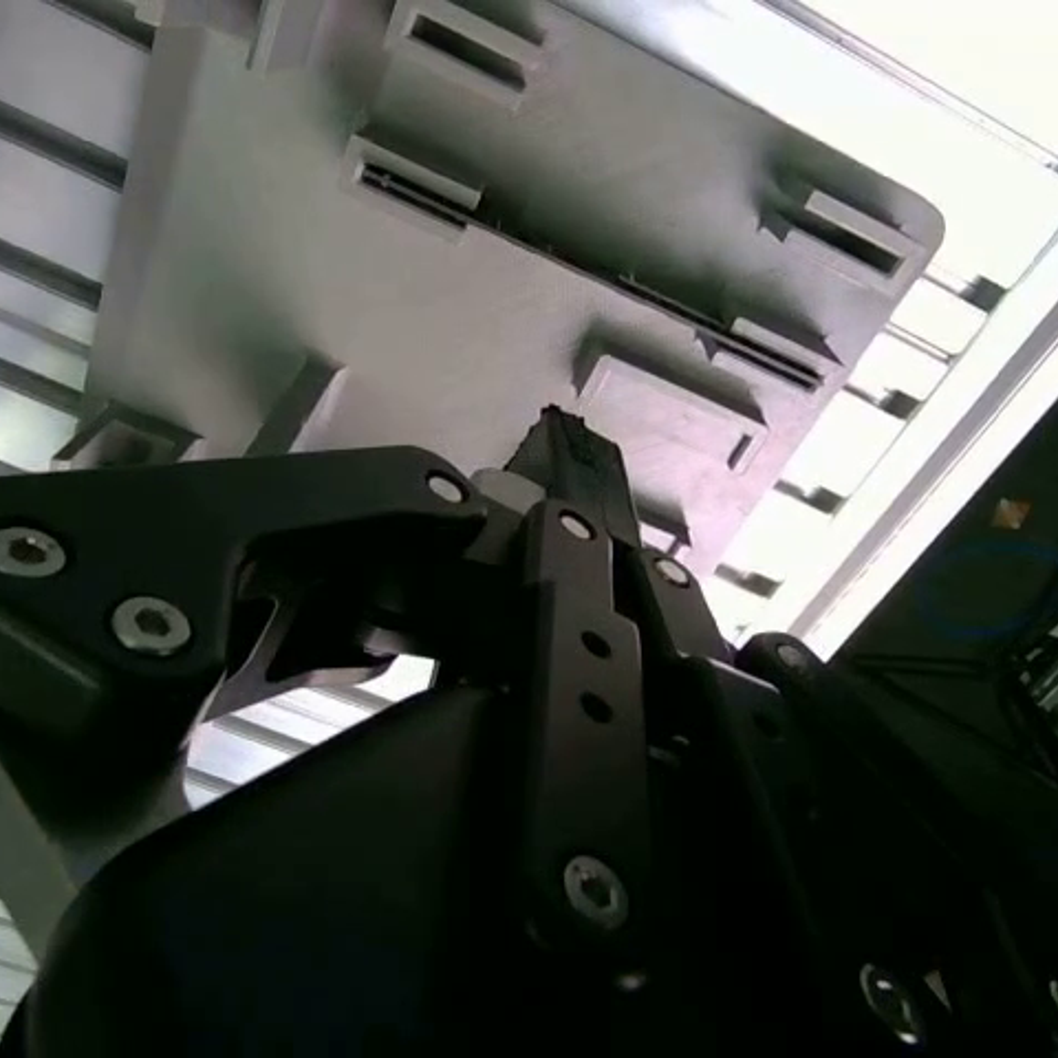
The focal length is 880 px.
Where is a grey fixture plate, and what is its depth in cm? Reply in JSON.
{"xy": [419, 219], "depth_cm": 22.4}
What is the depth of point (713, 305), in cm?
25.7
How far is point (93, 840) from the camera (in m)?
0.070
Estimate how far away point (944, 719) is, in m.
1.221
